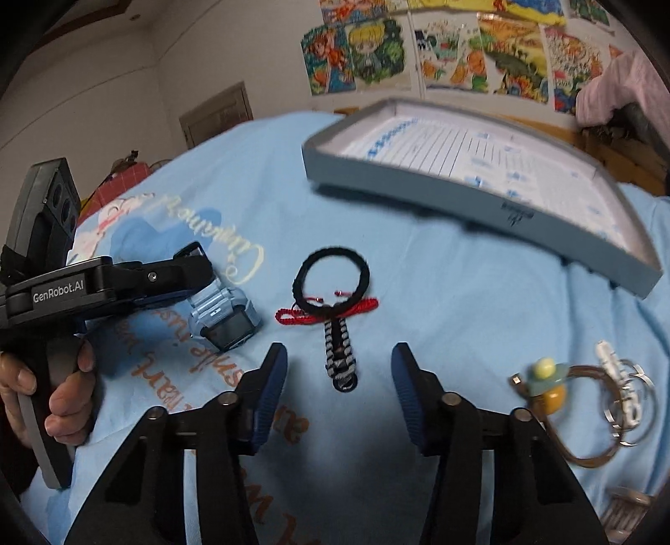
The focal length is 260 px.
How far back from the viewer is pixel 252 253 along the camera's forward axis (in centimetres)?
20.1

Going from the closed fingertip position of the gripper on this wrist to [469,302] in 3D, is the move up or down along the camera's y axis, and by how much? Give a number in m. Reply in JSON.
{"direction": "up", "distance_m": 0.025}

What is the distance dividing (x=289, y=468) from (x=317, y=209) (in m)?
0.20

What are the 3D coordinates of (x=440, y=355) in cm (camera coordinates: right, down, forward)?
(5.1, 3.6, 11.8)

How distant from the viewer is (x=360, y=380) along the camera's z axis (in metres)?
0.11

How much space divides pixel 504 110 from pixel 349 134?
34.71 inches

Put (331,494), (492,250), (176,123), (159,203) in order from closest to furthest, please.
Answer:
1. (331,494)
2. (492,250)
3. (159,203)
4. (176,123)

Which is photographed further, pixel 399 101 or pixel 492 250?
pixel 399 101

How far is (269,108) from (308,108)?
275mm

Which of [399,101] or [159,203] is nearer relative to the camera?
[159,203]

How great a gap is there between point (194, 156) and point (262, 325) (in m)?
0.38

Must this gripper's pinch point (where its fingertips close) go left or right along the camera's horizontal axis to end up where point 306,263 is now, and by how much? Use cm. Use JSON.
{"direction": "left", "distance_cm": 2.3}

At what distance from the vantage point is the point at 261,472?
3.29 inches

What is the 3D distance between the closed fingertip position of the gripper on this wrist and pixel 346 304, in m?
0.03

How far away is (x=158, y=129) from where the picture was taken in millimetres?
1568

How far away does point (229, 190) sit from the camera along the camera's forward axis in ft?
0.82

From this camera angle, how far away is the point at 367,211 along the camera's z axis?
21.2 centimetres

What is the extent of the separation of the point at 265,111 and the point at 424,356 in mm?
1545

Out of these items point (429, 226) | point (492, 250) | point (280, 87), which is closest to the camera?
point (492, 250)

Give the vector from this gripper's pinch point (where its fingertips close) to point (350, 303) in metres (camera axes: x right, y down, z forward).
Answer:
(0.006, -0.025, 0.019)

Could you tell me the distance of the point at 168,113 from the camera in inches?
61.14

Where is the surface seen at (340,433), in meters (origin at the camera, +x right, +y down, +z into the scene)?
(0.001, 0.063, 0.095)

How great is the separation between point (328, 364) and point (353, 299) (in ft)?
0.14

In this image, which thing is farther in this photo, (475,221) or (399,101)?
(399,101)

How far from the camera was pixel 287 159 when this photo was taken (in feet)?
0.88

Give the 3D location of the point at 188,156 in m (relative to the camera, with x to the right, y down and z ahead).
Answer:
(-0.270, -0.229, 0.370)

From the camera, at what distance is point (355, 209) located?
0.21m
